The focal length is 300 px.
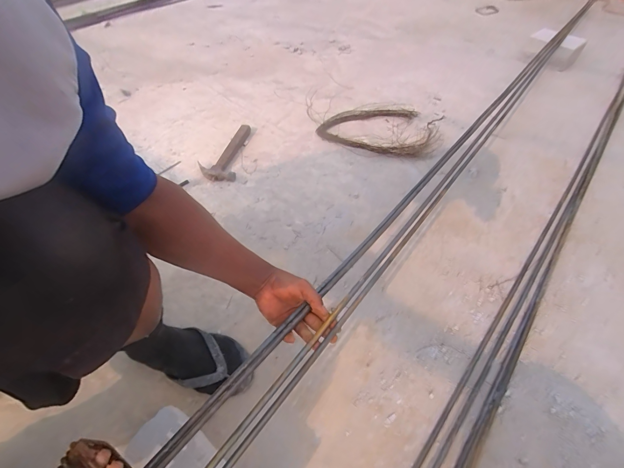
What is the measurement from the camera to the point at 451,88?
118.7 centimetres

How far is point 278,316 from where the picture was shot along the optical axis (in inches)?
19.05

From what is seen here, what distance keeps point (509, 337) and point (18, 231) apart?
78.6 centimetres

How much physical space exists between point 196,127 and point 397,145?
78.9 cm

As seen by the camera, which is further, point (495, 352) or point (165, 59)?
point (165, 59)

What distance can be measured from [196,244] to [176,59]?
1811 millimetres

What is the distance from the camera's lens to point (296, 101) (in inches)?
50.72

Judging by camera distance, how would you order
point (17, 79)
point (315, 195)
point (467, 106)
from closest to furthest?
point (17, 79) → point (315, 195) → point (467, 106)

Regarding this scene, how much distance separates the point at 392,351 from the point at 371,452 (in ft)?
0.591

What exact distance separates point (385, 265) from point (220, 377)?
0.360 metres

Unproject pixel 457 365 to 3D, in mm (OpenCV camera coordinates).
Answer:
(294, 265, 598)

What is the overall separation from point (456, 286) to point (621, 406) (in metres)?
0.342

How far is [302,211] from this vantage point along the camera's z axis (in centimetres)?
82.6

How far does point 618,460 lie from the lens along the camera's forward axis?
0.511m

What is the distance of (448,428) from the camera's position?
53.1 cm

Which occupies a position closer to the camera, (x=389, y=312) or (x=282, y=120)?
(x=389, y=312)

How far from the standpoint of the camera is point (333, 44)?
177.8 cm

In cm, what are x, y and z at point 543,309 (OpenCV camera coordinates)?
(51.8, 17.0, 66.2)

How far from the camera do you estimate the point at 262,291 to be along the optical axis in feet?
1.518

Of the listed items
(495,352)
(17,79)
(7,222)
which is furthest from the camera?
(495,352)

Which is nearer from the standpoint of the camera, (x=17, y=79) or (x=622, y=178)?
(x=17, y=79)

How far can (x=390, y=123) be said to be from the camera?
110.7 cm

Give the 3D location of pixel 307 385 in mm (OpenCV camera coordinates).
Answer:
(-10, 295, 576)
